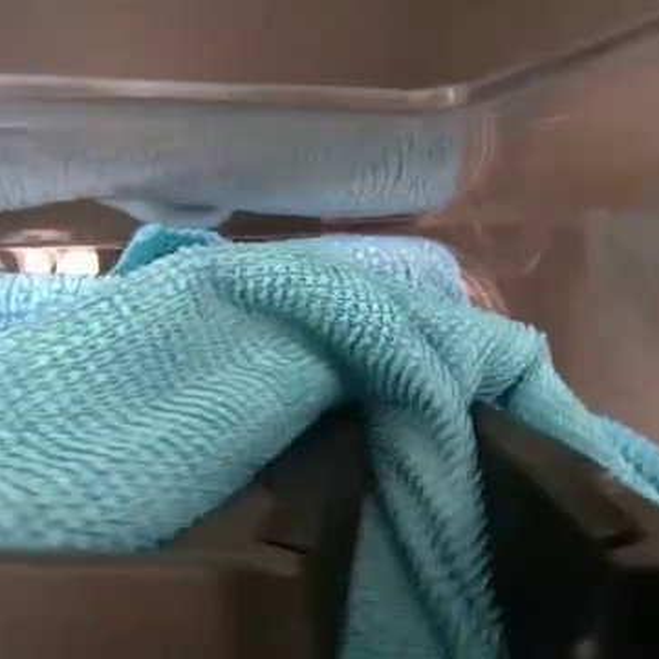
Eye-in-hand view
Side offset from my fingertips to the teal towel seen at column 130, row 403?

My estimate is 0.04 metres left.

